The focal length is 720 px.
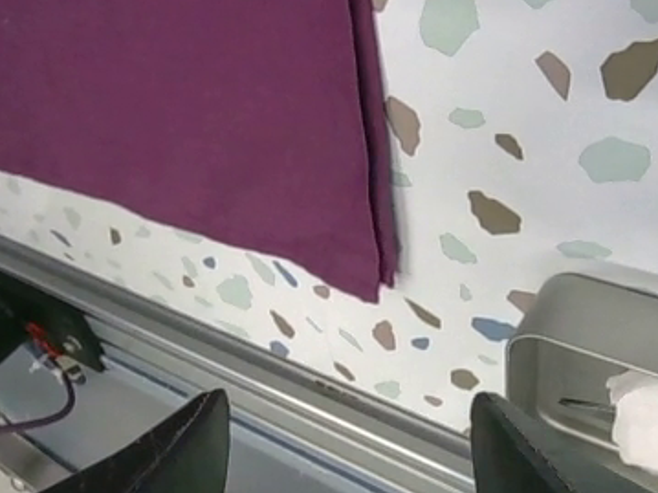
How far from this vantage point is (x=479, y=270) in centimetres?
25.5

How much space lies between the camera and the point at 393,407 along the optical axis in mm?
361

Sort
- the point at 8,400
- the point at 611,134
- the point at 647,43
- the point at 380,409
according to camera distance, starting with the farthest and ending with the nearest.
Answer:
the point at 8,400
the point at 380,409
the point at 611,134
the point at 647,43

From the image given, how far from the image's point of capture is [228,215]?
1.029 ft

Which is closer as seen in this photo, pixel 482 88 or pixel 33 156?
pixel 482 88

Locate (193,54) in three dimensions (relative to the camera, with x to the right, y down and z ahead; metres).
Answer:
(-0.047, -0.067, 0.261)

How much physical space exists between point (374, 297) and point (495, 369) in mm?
58

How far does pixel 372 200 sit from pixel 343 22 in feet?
0.210

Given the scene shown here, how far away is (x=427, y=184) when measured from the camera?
24.1cm

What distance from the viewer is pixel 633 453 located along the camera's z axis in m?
0.253

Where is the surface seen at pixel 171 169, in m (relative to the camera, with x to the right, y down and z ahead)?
(-0.068, -0.033, 0.317)

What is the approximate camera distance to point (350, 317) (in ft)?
1.062

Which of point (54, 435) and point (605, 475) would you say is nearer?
point (605, 475)

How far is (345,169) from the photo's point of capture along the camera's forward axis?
0.252m

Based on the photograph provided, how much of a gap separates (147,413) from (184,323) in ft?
0.597

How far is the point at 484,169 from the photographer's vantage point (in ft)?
0.731

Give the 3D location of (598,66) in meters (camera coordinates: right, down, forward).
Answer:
(0.067, -0.044, 0.180)

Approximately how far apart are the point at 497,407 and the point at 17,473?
39.58 inches

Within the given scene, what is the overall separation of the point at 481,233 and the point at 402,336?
83 millimetres

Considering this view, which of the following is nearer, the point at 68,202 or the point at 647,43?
the point at 647,43

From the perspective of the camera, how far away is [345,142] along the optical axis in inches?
9.62

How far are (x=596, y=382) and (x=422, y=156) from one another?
0.106 meters

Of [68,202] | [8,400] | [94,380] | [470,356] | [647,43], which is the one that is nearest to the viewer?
[647,43]
